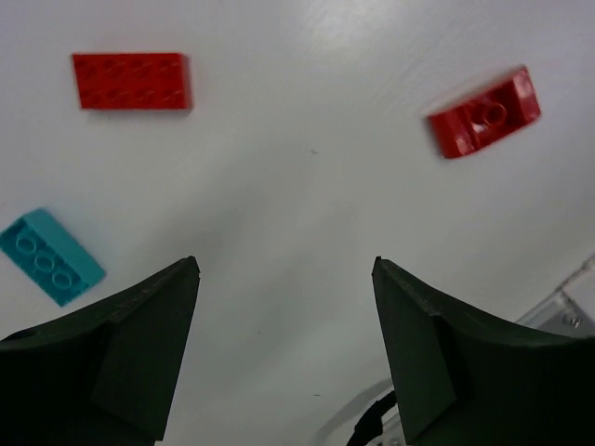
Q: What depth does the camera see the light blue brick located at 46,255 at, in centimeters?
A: Estimated at 24.3 cm.
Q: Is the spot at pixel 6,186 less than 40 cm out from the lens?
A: Yes
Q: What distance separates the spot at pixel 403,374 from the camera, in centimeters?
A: Looks like 11.2 cm.
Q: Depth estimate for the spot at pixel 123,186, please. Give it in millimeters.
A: It's roughly 249 mm from the lens.
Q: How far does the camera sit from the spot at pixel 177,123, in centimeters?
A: Looks like 23.6 cm.
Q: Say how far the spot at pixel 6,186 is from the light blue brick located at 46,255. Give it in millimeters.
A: I get 57 mm.
